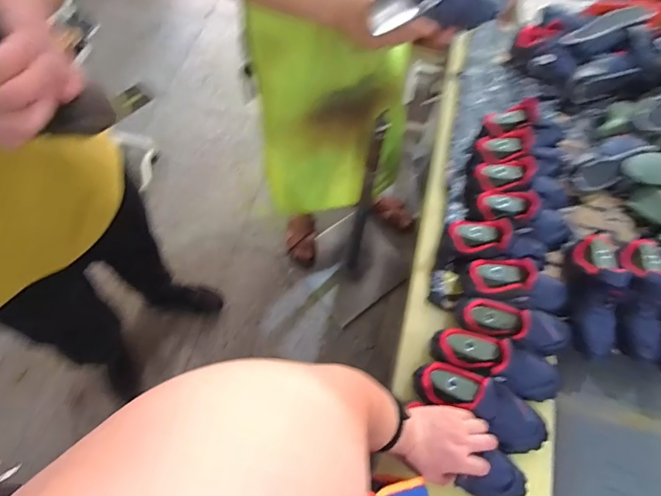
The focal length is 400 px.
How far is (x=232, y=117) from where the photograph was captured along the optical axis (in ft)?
6.268

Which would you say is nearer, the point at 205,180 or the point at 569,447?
the point at 569,447

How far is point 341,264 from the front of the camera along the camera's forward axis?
1560mm

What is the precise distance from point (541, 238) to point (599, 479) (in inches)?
16.08

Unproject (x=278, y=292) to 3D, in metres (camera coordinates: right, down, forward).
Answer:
(-0.193, 0.164, 1.502)

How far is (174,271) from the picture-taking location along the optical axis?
1.534 m

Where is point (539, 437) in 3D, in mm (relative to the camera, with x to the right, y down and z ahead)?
(328, 295, 632)

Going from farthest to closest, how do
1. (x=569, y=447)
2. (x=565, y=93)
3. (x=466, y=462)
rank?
(x=565, y=93) → (x=569, y=447) → (x=466, y=462)

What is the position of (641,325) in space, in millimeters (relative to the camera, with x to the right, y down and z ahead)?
(535, 133, 696)

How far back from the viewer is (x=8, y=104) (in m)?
0.318

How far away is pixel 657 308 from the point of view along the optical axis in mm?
688

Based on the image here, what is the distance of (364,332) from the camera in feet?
4.676

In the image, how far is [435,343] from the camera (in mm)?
670

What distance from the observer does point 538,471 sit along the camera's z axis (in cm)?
62.2

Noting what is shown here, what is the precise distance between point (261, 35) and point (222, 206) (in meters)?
0.935

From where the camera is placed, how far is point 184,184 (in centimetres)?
167.0

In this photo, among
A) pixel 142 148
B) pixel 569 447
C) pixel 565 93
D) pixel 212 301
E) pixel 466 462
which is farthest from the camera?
pixel 142 148

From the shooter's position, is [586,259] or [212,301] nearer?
[586,259]

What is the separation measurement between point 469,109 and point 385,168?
0.324 meters

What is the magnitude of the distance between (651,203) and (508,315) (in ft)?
1.430

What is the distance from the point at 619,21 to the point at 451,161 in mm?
536

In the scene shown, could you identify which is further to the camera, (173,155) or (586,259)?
(173,155)

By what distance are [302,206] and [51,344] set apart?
716 mm
